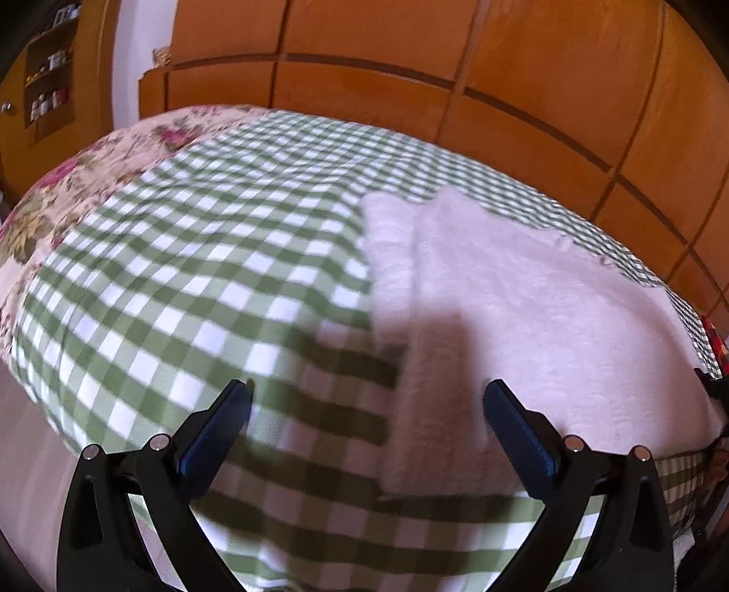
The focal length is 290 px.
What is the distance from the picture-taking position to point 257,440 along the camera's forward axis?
0.098m

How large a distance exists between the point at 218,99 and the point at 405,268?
2.311ft

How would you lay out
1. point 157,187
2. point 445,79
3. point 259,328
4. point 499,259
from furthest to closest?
point 445,79, point 157,187, point 499,259, point 259,328

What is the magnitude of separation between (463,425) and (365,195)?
17.9 cm

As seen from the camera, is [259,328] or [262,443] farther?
[259,328]

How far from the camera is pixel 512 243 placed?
0.729 feet

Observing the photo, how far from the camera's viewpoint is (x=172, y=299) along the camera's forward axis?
130 millimetres

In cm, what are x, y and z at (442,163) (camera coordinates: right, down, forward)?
(11.9, -20.4, 39.5)

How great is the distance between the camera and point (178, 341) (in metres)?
0.114

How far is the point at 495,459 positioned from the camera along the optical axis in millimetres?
95

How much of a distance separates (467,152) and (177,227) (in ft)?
1.744

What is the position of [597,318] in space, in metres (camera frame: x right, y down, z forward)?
(0.159, 0.014, 0.146)

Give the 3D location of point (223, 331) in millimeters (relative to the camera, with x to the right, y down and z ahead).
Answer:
(-67, 17, 124)

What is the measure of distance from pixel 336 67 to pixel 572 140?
1.627ft

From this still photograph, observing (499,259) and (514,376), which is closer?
(514,376)

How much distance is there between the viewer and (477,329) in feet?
0.410

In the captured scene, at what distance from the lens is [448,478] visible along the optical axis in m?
0.090

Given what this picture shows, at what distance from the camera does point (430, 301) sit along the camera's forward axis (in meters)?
0.128

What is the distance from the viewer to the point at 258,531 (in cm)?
7.4

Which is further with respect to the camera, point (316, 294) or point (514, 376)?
point (316, 294)

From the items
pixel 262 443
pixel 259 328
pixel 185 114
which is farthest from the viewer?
pixel 185 114

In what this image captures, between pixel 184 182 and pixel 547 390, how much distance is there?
329mm

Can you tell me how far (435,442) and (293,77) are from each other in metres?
0.657
